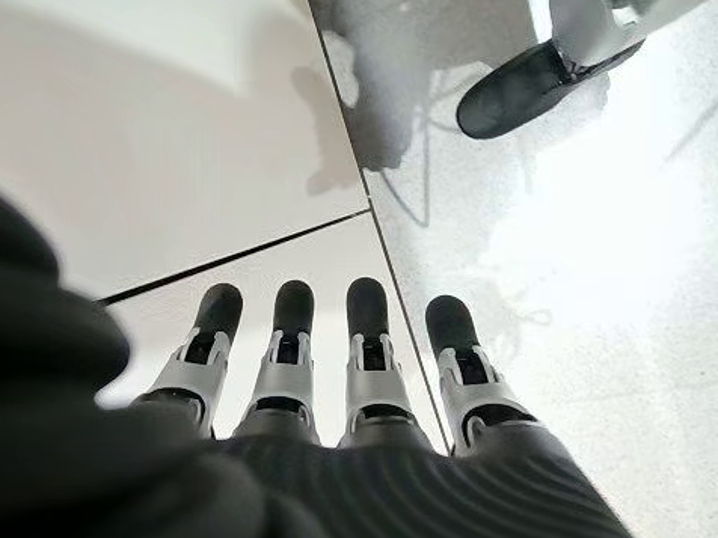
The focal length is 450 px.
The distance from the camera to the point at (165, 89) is 236 mm.
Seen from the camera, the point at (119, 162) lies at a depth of 191 mm.
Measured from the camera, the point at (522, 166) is 566 mm away.
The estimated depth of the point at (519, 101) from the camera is 505 mm.
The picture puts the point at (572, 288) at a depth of 568 mm.
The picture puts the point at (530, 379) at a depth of 600 mm.
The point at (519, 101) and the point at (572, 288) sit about 222 mm from each other.
